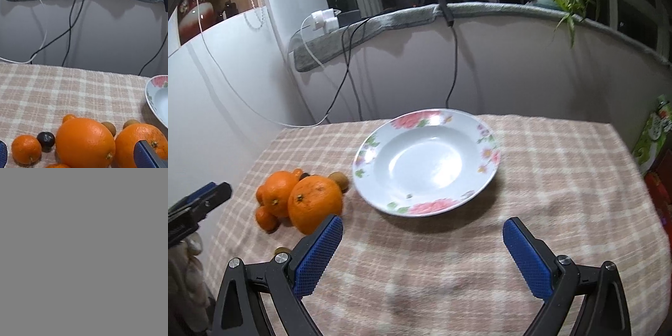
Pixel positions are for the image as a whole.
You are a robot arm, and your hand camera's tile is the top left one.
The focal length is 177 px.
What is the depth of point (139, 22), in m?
0.444
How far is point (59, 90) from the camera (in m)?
0.319
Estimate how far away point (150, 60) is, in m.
0.521
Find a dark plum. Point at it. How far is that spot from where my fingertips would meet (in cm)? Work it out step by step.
Where the fingertips would meet: at (70, 139), depth ~ 13.1 cm
Dark plum: at (46, 140), depth ~ 21.9 cm
Forward = object depth - fingertip depth = 21.9 - 13.1 = 8.8 cm
Right of the fingertips ~ -3.1 cm
Down from the fingertips ~ 2.5 cm
Straight-line distance = sqrt(forward**2 + right**2 + down**2) = sqrt(8.8**2 + (-3.1)**2 + 2.5**2) = 9.7 cm
